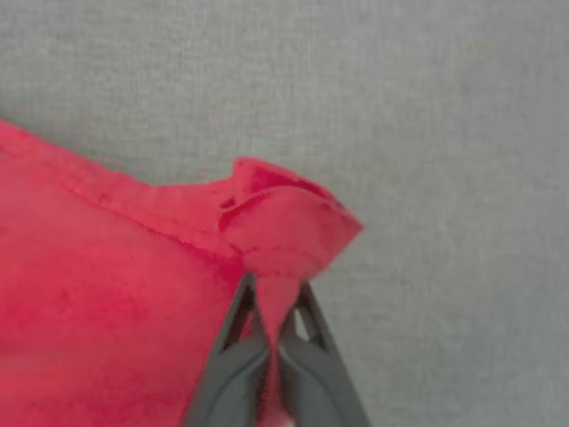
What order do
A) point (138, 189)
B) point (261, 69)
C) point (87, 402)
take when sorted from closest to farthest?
point (87, 402) < point (138, 189) < point (261, 69)

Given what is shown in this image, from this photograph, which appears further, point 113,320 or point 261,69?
point 261,69

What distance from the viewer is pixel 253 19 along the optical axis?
250 millimetres

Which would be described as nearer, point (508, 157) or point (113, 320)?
point (113, 320)

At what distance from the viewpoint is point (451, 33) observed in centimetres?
26.8

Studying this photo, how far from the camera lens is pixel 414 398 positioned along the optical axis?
220mm

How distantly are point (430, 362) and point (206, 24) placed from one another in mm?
207

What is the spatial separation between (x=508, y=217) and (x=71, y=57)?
9.42 inches

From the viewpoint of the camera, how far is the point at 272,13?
25.3cm

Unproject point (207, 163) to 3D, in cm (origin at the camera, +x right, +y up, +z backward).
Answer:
(-3.8, 2.5, -22.7)

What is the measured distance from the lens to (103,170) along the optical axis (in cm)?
21.8

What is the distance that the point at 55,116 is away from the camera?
0.223 metres

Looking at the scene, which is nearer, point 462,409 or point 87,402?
point 87,402

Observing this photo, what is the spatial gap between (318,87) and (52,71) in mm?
134

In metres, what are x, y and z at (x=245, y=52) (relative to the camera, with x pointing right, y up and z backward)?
(-0.021, 0.083, -0.245)

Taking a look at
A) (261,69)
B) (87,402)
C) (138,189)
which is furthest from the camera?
(261,69)

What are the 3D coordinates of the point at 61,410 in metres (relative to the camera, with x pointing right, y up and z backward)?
(-0.097, -0.086, -0.189)

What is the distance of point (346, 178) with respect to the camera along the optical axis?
9.33 inches

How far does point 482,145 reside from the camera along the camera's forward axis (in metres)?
0.254

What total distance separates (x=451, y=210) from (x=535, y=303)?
6.6cm

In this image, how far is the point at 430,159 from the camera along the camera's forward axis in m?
0.247

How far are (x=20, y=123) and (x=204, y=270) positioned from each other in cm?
11.5

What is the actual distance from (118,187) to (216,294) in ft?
0.227
